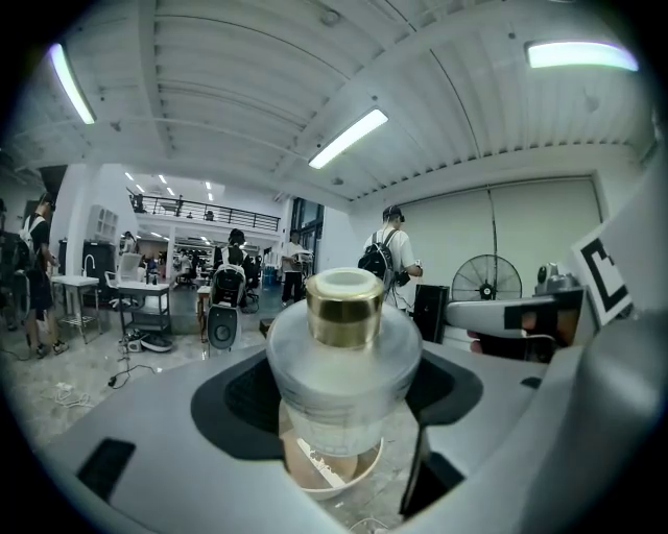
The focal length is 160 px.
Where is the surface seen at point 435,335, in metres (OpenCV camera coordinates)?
(1.246, 0.863, 1.684)

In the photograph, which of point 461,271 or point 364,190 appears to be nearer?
point 461,271

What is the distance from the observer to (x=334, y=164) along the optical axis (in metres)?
2.276

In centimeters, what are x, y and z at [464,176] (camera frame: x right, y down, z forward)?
(189.3, -131.8, 174.1)

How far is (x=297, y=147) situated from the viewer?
1798 mm

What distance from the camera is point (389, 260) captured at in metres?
1.226

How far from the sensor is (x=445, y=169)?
1.954 m

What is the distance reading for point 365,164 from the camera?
2.210 meters

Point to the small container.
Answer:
[343, 368]

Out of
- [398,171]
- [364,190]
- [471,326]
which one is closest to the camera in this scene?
[471,326]

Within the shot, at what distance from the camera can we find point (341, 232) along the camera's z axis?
13.027 feet

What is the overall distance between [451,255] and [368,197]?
2.025 m

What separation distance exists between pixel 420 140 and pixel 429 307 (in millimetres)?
2161

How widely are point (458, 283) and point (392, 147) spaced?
1.915 meters

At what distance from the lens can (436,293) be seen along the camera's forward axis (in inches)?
69.67

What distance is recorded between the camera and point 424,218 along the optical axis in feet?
8.214

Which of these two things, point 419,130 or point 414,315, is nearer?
point 419,130

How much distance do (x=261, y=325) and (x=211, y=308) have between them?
4.473 feet
